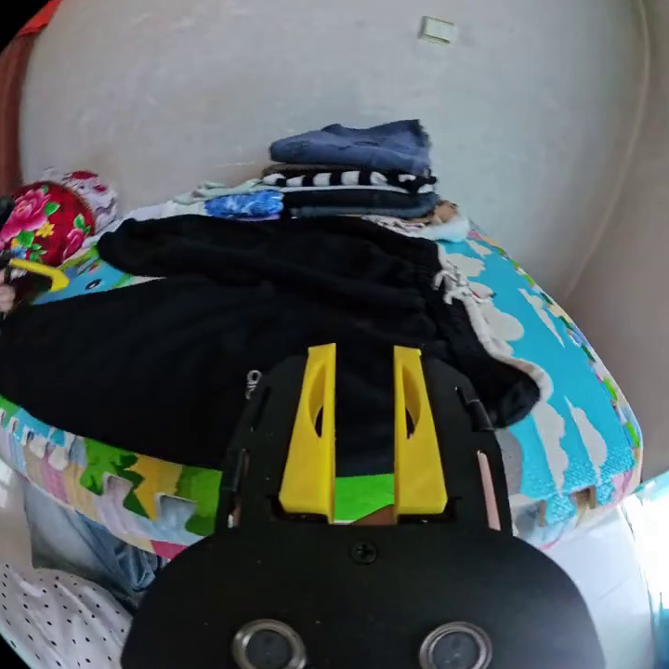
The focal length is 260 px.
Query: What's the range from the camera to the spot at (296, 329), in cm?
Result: 39.4 centimetres
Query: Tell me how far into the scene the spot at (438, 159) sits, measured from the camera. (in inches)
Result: 38.9 inches
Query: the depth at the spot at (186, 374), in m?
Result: 0.348 metres
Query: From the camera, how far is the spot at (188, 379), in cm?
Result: 34.2 centimetres
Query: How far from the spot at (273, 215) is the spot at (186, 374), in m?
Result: 0.614 metres
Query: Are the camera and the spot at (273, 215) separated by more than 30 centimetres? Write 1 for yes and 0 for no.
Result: 1
